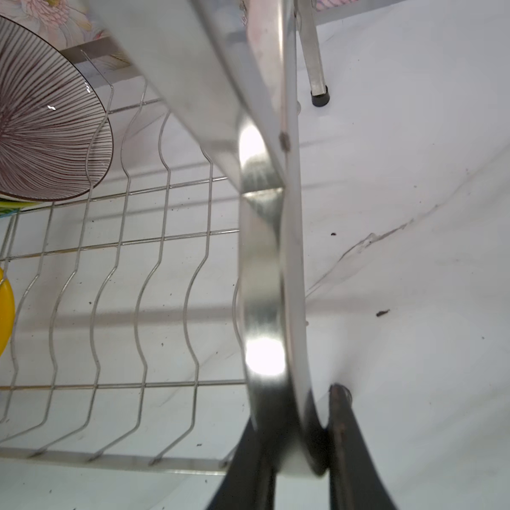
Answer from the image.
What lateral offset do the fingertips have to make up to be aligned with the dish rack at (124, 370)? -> 5.3 inches to the left
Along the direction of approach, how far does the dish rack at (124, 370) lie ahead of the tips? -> 3.9 inches
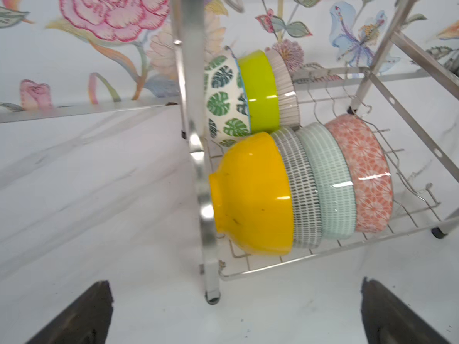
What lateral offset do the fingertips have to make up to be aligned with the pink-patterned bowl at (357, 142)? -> 4.3 inches to the right
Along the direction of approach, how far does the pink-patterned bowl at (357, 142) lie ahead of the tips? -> 5.8 inches
